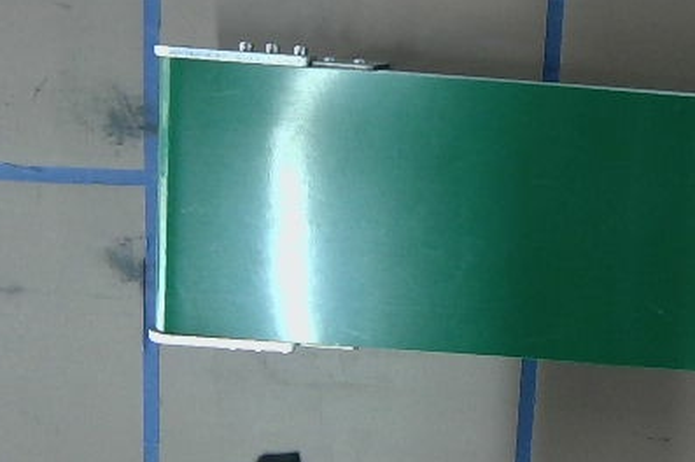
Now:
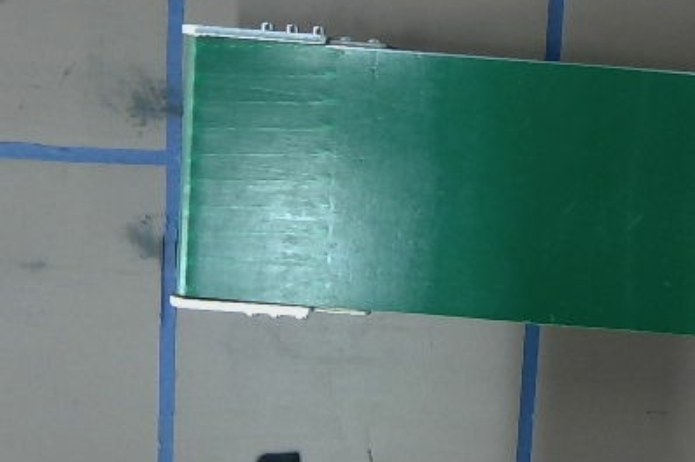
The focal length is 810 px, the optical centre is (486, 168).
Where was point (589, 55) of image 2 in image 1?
[589, 68]
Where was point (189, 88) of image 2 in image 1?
[165, 110]
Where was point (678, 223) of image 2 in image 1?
[683, 254]
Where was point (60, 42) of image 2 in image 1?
[30, 57]
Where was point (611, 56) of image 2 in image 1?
[614, 70]
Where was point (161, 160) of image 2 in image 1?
[140, 180]
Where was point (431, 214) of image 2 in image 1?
[422, 245]
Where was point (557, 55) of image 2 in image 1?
[555, 70]
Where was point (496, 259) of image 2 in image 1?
[490, 292]
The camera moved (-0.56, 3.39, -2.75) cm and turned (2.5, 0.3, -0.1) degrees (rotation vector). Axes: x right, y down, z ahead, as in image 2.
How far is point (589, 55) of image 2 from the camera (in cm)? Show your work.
In image 1: (589, 68)
Lens distortion: small
Corrected for the turn = (589, 68) rotated by (-2.5, -0.3, 0.1) degrees = (584, 104)
Shift in y = 104 - 55 = 49 px
Pixels from centre = 104 - 168 = -64 px
Depth = (focal length · move down - pixels from centre · move ahead) / shift = (810 · 3.39 - (-64) · (-2.75)) / 49 = (2745.9 - 176) / 49 = 2569.9 / 49 = 52.4 cm
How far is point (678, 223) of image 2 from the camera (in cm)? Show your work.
In image 1: (683, 254)
Lens distortion: small
Corrected for the turn = (683, 254) rotated by (-2.5, -0.3, 0.1) degrees = (679, 290)
Shift in y = 290 - 223 = 67 px
Pixels from centre = 290 - 168 = 122 px
Depth = (focal length · move down - pixels from centre · move ahead) / shift = (810 · 3.39 - 122 · (-2.75)) / 67 = (2745.9 - (-335.5)) / 67 = 3081.4 / 67 = 46.0 cm
